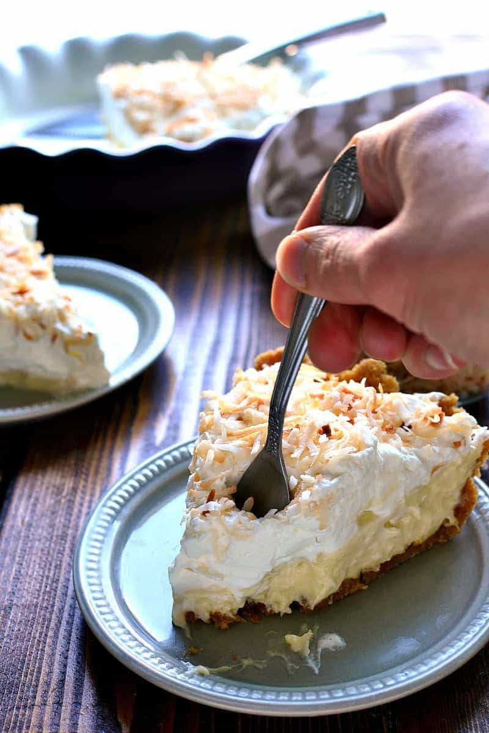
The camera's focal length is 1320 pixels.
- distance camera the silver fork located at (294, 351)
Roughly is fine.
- approx. 505 millimeters
